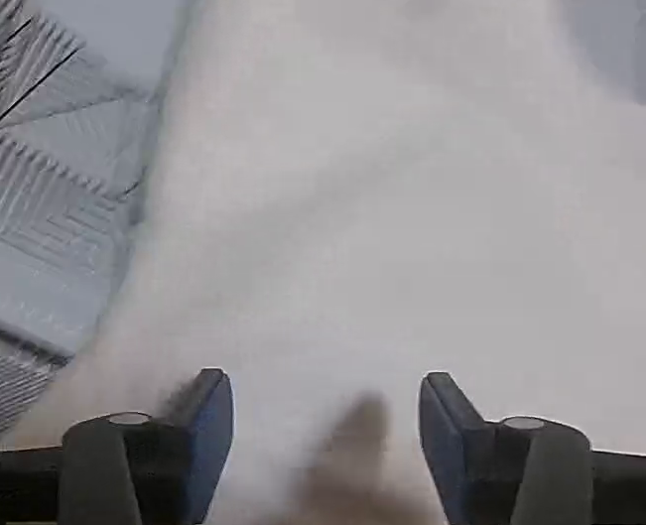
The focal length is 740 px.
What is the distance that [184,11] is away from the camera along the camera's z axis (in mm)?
223

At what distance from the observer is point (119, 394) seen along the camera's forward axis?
183mm

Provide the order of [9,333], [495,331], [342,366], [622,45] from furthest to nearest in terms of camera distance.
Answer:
1. [622,45]
2. [495,331]
3. [342,366]
4. [9,333]

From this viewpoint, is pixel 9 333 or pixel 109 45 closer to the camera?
pixel 9 333

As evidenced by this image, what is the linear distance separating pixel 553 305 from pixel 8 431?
0.583ft

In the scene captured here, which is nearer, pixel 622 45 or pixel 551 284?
pixel 551 284

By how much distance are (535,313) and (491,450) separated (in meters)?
0.147

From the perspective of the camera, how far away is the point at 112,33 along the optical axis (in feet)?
0.695

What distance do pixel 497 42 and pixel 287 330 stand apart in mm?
139

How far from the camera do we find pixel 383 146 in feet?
0.780

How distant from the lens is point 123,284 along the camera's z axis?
7.62 inches

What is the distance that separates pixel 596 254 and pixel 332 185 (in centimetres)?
10.7

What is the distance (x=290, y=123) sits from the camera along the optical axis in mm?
227

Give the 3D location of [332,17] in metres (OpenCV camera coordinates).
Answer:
(0.003, -0.085, 0.245)

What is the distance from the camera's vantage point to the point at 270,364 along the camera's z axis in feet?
0.664

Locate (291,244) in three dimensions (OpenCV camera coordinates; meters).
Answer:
(-0.009, -0.005, 0.216)

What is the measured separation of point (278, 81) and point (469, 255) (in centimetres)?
8.4

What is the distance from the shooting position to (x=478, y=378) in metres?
0.224

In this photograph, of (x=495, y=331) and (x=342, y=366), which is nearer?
(x=342, y=366)

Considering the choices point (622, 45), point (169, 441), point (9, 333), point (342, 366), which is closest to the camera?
point (169, 441)

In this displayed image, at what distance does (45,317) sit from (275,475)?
7.4cm

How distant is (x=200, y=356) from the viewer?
196 millimetres

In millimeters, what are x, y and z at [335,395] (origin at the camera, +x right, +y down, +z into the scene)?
(4, 38, 205)
